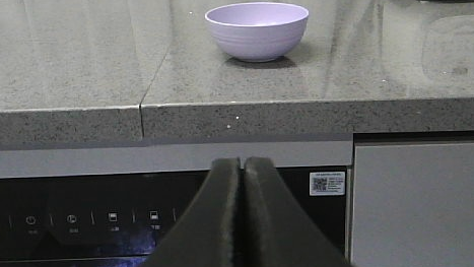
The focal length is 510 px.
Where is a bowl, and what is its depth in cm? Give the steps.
Location: (254, 31)
Endpoints: (210, 31), (303, 31)
Span in pixels = 303 - 210 = 93 px
True span ≈ 11.5 cm
Distance = focal length × true span / span in pixels = 510 × 11.5 / 93 = 63.1 cm
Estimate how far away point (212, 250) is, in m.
0.079
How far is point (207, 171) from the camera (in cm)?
57.3
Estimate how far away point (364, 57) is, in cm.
65.5
